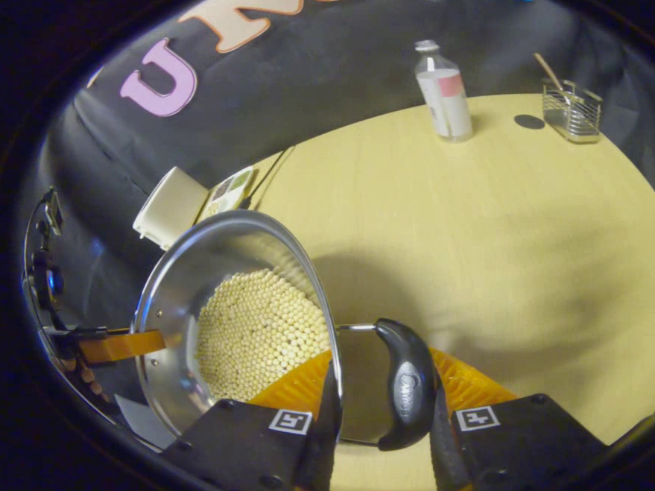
<question>Give an estimate of the distance between the wooden table located at column 495, row 238 and the point at column 331, row 126. Give it in cm.</question>
<answer>The distance separating the wooden table located at column 495, row 238 and the point at column 331, row 126 is roughly 44.4 centimeters.</answer>
<question>Please identify which of the point at column 445, row 416 and the point at column 304, row 311 is nearest the camera.</question>
<answer>From the camera's viewpoint, the closer of the point at column 445, row 416 and the point at column 304, row 311 is the point at column 445, row 416.</answer>
<question>Which would the camera see as farther away: the point at column 331, row 126 or the bottle located at column 445, row 94?</question>
<answer>Of the point at column 331, row 126 and the bottle located at column 445, row 94, the more distant from the viewpoint is the point at column 331, row 126.</answer>
<question>Q: distance between the point at column 303, row 205 and the bottle located at column 445, row 94, in cm?</question>
<answer>The distance separating the point at column 303, row 205 and the bottle located at column 445, row 94 is roughly 28.6 centimeters.</answer>
<question>I'm trying to tell which is farther from the camera, the point at column 241, row 162 or the wooden table located at column 495, row 238.</question>
<answer>In this photo, of the point at column 241, row 162 and the wooden table located at column 495, row 238, the more distant one is the point at column 241, row 162.</answer>
<question>Distance of the point at column 370, row 322 from camera < 51 centimeters?</question>
<answer>yes</answer>
